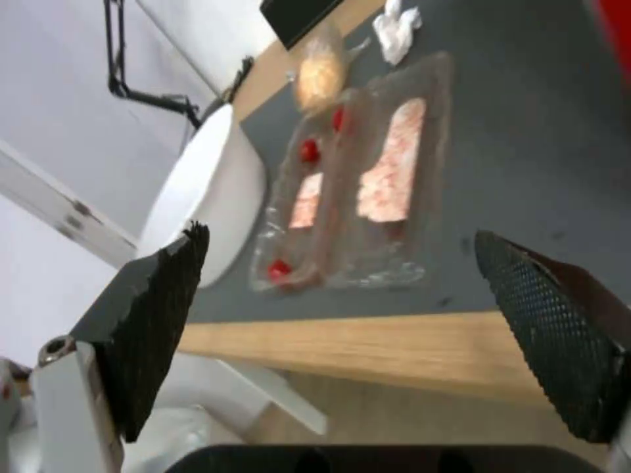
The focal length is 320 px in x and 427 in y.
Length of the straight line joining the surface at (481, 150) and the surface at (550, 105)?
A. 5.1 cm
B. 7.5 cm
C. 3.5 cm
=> A.
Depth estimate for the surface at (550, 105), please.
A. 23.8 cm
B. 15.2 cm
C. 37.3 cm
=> A.
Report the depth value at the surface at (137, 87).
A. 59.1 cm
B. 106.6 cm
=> B.
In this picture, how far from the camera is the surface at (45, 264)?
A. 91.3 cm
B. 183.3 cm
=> A.
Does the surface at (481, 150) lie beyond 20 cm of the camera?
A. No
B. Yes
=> B.
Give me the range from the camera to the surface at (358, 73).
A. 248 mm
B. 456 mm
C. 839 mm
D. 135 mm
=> B.
